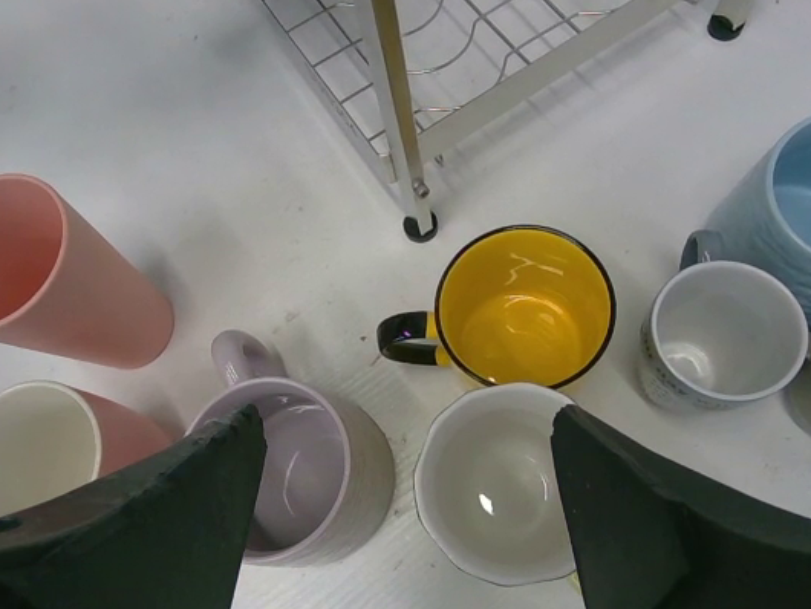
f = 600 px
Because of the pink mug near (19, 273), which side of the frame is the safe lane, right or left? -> right
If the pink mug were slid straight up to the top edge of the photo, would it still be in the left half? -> yes
